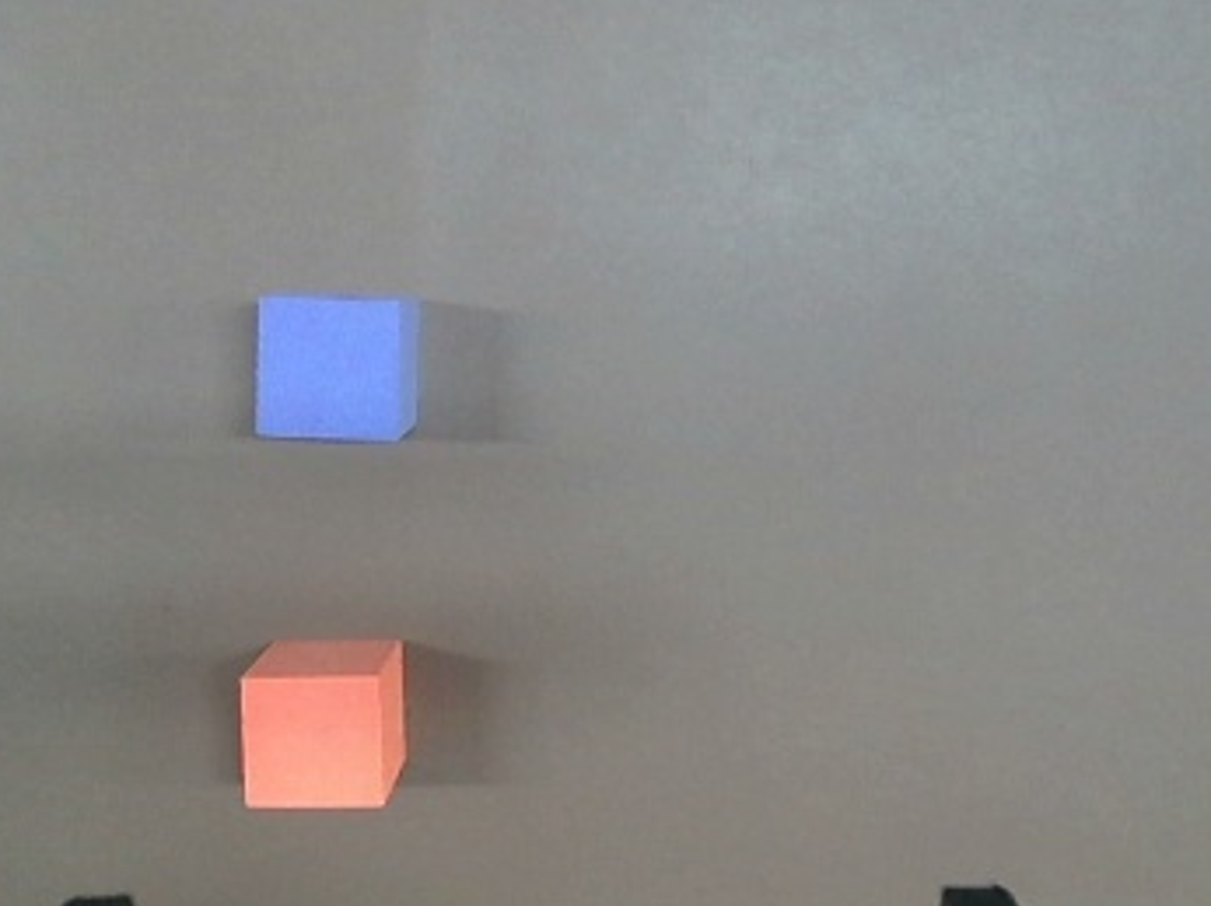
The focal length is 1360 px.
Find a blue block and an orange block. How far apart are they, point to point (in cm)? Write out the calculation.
Blue block: pixel (337, 362), depth ≈ 57.6 cm
Orange block: pixel (323, 697), depth ≈ 59.8 cm
Offset in the image plane ≈ 14.8 cm
Depth offset = 59.8 - 57.6 = 2.2 cm
Straight-line distance = sqrt(offset in the image plane^2 + depth offset^2) = sqrt(14.8^2 + 2.2^2) = 15.0 cm
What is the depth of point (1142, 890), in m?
0.669
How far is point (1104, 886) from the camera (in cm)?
66.9
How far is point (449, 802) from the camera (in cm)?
66.6
